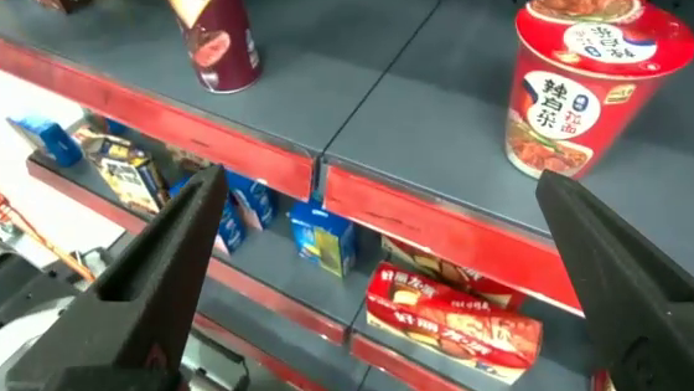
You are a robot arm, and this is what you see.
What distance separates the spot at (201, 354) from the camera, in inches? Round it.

Depth: 44 in.

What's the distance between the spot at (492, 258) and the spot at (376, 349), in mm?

Just about 416 mm.

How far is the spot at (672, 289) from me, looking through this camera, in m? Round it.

Close to 0.08 m.

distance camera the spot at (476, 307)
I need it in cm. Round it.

Roughly 57 cm.

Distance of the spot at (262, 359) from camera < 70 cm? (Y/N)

N

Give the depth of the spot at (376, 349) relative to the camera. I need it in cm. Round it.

It's about 66 cm away.

